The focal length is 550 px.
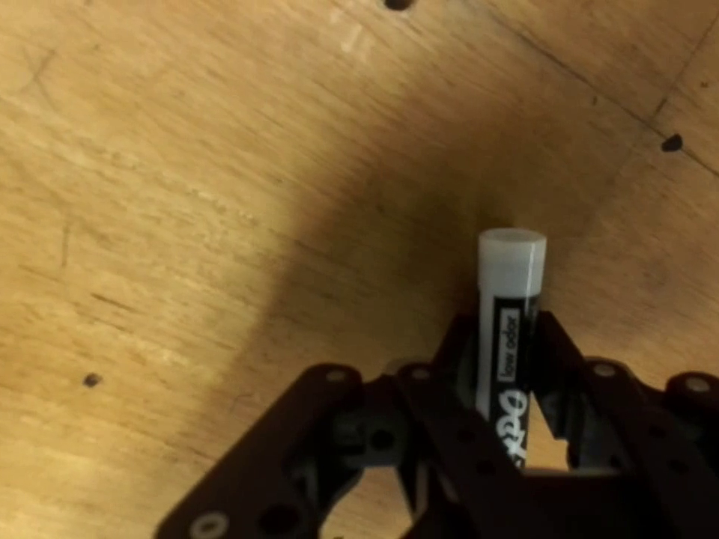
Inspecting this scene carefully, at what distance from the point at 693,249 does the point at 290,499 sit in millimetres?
142

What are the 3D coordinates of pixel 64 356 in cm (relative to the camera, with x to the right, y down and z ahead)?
(-7.8, 2.3, 15.2)

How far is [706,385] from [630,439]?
1.38 inches

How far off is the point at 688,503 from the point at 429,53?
0.373 feet

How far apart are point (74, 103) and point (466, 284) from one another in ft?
0.359

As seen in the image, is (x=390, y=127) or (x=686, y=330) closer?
(x=390, y=127)

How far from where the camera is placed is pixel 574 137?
14.9cm

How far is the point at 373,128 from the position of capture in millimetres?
144

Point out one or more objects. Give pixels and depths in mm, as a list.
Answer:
- marker (511,273): 142 mm

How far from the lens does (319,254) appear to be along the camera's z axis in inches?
5.95

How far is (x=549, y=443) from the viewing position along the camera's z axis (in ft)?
0.577

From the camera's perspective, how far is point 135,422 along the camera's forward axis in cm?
16.0

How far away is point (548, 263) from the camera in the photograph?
0.159m

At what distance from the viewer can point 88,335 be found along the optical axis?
15.1 centimetres

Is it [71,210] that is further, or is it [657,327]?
[657,327]

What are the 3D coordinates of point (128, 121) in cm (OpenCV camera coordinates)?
(-5.5, -3.6, 13.8)

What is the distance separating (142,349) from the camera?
0.154 m
